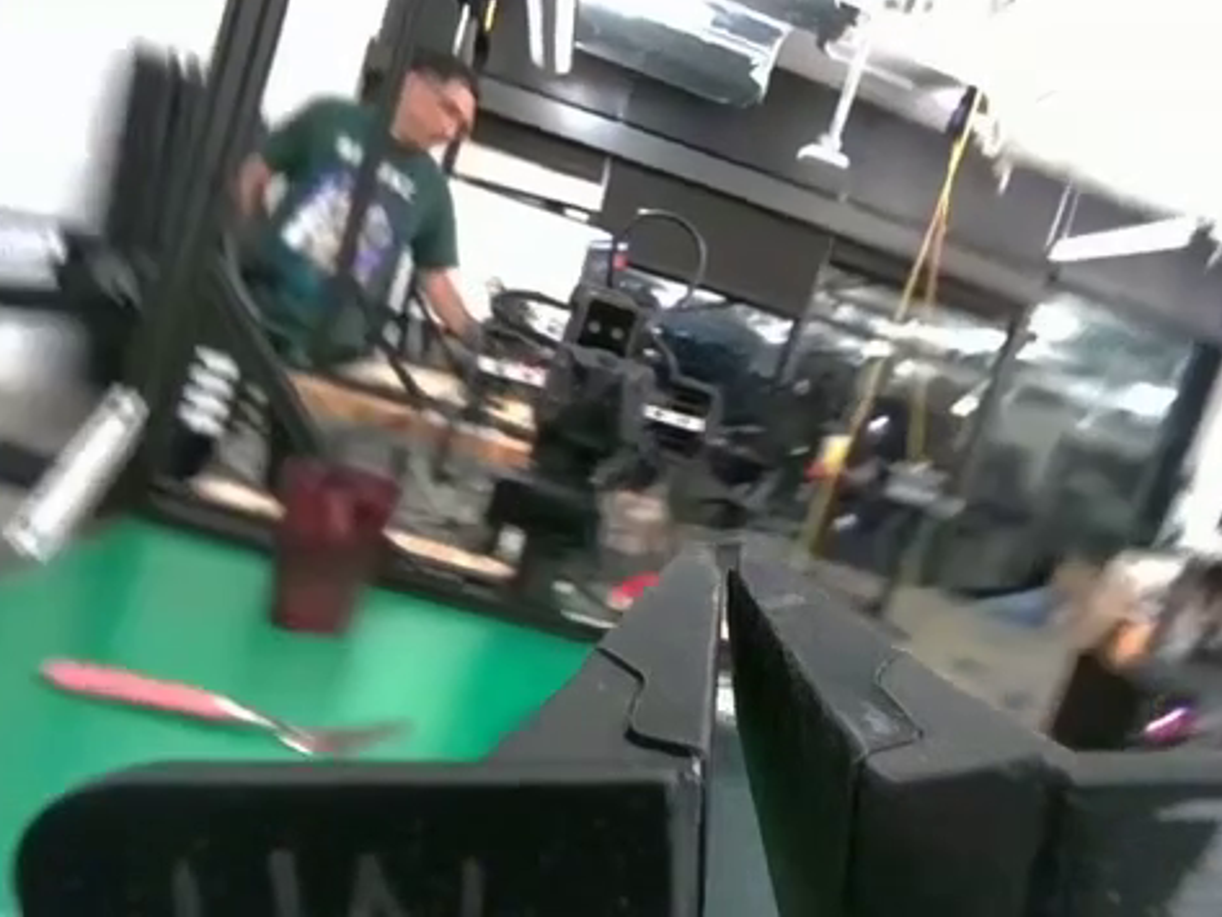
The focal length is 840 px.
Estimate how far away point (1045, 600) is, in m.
4.74
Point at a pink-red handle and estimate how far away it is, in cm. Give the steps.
Location: (104, 683)
Endpoints: (42, 670), (242, 710)
Apparent span = sqrt((242 - 42)^2 + (710 - 670)^2) = 204 px
Actual span: about 10.8 cm
Depth = focal length * actual span / apparent span = 840 * 10.8 / 204 = 44.5 cm
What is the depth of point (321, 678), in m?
0.55
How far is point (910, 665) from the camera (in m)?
0.07
